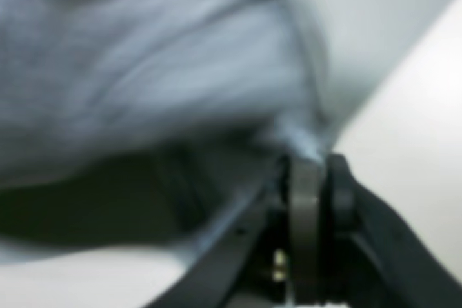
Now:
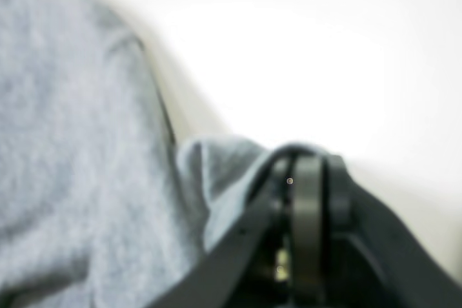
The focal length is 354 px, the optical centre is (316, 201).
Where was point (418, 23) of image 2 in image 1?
out of view
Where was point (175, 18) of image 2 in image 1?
out of view
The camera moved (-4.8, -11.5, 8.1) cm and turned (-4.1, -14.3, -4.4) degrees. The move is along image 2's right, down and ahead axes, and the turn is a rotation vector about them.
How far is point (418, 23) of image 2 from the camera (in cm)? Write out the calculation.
In image 1: out of view, so can't triangulate
Depth by eye ≈ 12.9 cm
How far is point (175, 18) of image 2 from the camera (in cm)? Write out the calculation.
In image 1: out of view, so can't triangulate
Depth by eye ≈ 16.6 cm
